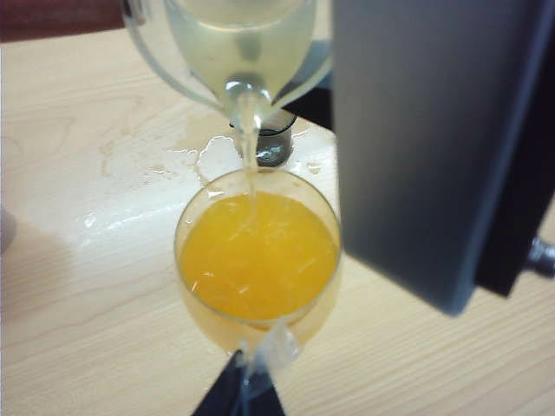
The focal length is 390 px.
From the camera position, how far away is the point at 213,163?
15.62 inches

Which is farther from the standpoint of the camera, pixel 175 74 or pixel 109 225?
pixel 109 225

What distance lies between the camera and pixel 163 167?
0.39 metres

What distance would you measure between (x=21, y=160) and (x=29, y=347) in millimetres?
184

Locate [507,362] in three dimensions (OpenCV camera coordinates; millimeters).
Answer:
(183, 126, 324)

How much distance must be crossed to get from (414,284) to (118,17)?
10.7 cm

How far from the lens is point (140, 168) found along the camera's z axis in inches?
15.38

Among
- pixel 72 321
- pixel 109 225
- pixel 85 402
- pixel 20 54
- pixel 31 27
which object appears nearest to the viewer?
pixel 31 27

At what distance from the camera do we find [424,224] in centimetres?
6.1

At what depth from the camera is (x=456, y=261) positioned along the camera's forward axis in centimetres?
6.1

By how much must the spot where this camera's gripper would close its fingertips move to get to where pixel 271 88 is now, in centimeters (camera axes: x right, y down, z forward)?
(0.5, -7.7, 3.2)

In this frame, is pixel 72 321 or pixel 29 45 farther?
pixel 29 45

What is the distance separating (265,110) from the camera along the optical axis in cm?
12.8

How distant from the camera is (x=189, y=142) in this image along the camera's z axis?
0.41 meters

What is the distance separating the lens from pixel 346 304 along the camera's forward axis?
1.115 feet

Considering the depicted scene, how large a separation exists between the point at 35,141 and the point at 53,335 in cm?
19.9

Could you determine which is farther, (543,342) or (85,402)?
(543,342)

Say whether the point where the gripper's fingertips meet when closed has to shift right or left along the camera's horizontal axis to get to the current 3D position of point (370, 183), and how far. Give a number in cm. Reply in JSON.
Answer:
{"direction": "right", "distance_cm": 2.3}

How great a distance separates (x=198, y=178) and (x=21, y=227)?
0.537 ft

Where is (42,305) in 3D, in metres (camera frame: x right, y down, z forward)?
(-0.203, 0.081, 0.331)

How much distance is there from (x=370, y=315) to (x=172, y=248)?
185 millimetres

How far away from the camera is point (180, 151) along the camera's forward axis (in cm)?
40.2

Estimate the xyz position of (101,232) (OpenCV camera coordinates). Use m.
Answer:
(-0.167, 0.022, 0.360)

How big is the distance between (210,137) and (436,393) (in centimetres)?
31.1

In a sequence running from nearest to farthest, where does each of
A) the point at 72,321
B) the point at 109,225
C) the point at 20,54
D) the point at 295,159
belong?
the point at 72,321 < the point at 109,225 < the point at 295,159 < the point at 20,54

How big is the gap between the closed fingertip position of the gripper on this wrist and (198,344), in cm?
24.6

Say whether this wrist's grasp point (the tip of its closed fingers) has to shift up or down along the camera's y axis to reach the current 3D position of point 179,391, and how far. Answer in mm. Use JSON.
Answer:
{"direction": "down", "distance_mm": 103}
